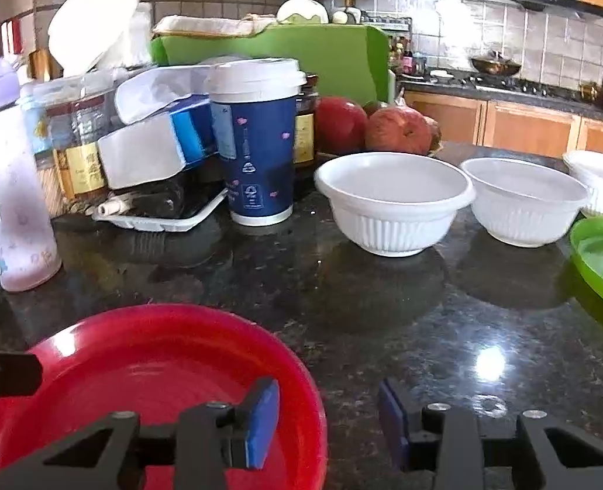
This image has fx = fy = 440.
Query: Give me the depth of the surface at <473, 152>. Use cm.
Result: approx. 62.4 cm
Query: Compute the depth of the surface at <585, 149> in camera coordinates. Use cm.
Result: approx. 222.9 cm
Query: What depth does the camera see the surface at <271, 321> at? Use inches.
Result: approx. 11.3 in
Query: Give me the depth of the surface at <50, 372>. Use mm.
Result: approx. 225 mm
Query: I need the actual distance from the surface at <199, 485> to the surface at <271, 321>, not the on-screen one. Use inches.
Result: approx. 9.0 in
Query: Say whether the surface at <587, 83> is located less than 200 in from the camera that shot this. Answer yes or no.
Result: yes
